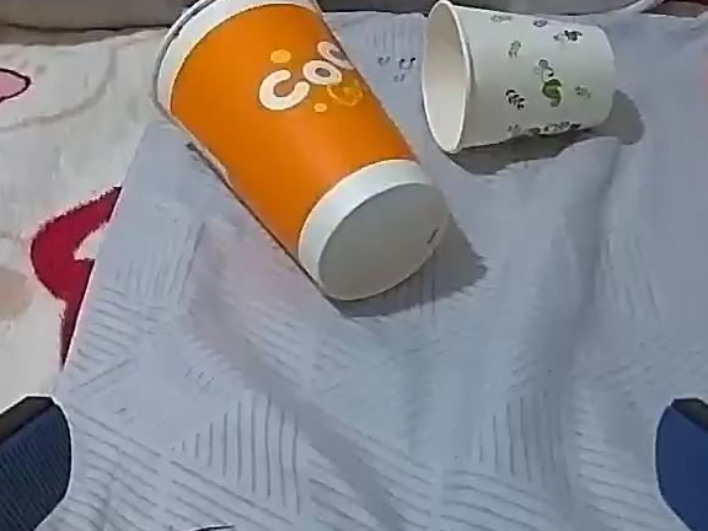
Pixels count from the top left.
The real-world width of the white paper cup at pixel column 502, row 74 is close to 57 mm.
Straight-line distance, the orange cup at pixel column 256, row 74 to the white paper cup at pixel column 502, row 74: 111 mm.
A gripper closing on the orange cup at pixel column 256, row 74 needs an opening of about 68 mm.
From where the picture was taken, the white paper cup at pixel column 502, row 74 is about 403 mm away.
